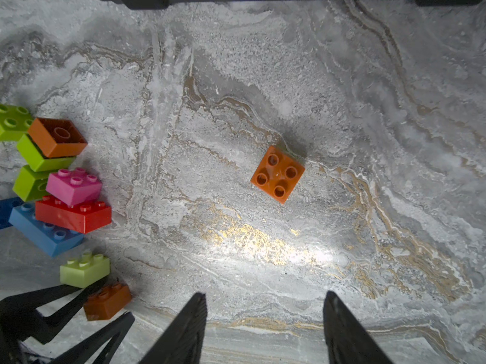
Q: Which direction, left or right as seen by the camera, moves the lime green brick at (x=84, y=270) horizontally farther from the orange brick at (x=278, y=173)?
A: left
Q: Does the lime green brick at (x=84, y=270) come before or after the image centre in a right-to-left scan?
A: after
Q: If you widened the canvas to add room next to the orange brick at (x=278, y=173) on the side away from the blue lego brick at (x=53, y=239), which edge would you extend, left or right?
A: right
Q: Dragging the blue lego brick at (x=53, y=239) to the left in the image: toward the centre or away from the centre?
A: away from the centre
